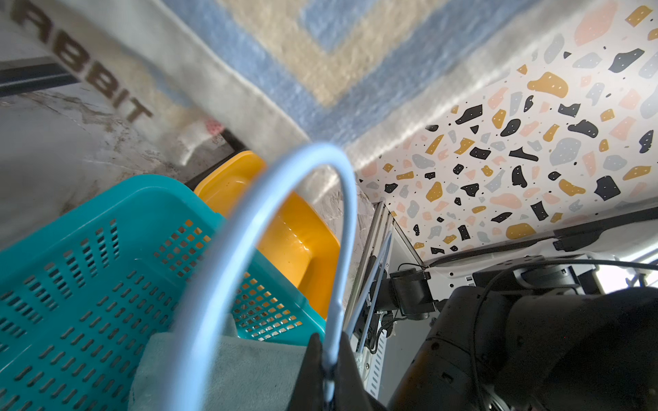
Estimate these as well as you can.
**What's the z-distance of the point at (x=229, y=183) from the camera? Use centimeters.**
35.4 centimeters

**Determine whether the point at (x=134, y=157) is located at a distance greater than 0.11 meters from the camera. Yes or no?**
yes

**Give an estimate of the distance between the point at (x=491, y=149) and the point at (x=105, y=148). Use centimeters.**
75.8 centimeters

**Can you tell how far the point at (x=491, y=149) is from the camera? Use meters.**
0.592 meters

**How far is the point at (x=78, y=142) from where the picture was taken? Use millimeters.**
247 millimeters

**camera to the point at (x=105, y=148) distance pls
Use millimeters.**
262 millimeters

